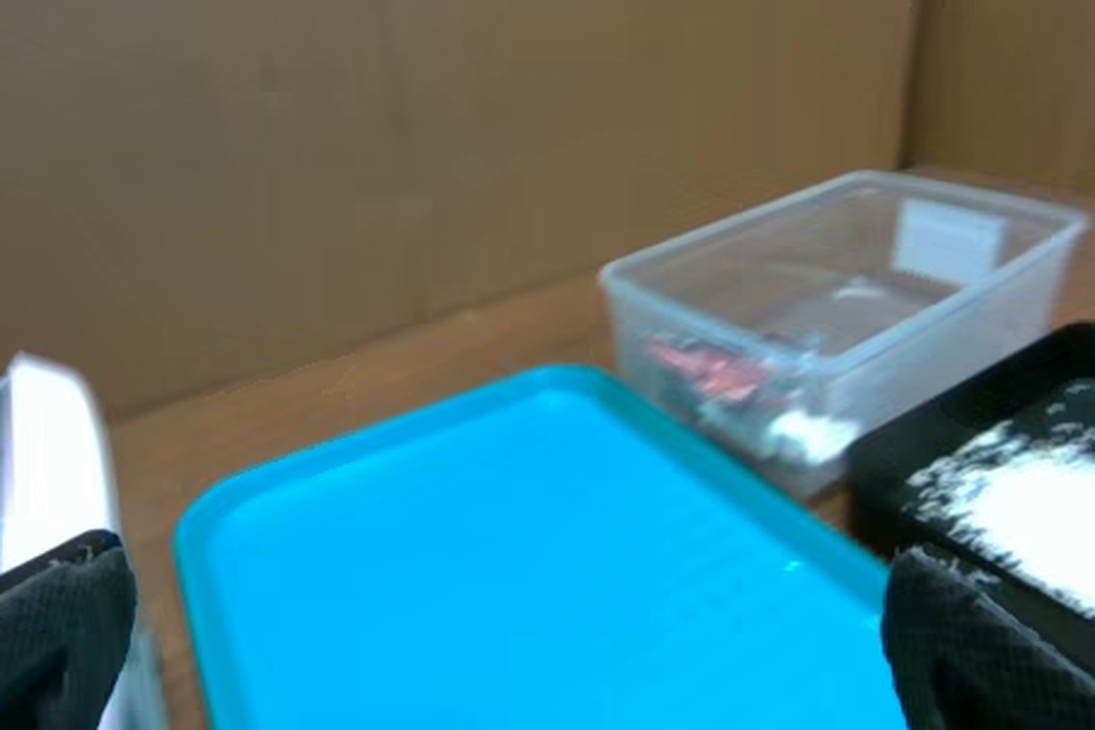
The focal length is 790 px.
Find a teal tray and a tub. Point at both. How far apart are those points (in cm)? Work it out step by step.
Teal tray: at (511, 564), depth ≈ 42.4 cm
Tub: at (849, 308), depth ≈ 66.6 cm
Difference across the image ≈ 31.7 cm
Depth difference = 66.6 - 42.4 = 24.2 cm
Straight-line distance = √(difference across the image² + depth difference²) = √(31.7² + 24.2²) = 39.9 cm
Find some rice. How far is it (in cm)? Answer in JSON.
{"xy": [1067, 499], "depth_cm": 43.3}
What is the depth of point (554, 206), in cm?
74.3
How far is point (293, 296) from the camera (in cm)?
63.9
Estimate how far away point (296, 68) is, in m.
0.58
